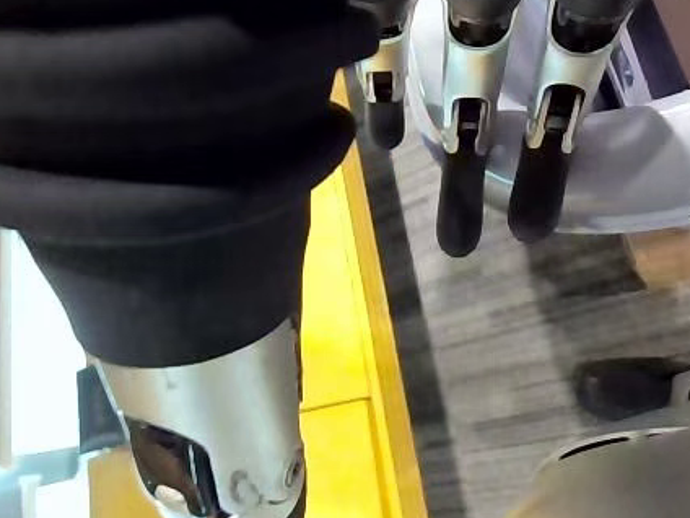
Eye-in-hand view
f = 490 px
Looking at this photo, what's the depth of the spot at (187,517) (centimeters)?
7.6 cm.

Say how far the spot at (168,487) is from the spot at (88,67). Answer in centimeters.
It comes to 5.5 cm.

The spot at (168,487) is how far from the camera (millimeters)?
That's 71 mm.

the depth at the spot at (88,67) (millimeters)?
That's 43 mm.

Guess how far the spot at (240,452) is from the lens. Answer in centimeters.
It's roughly 6.7 cm from the lens.

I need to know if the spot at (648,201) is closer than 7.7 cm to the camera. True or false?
False

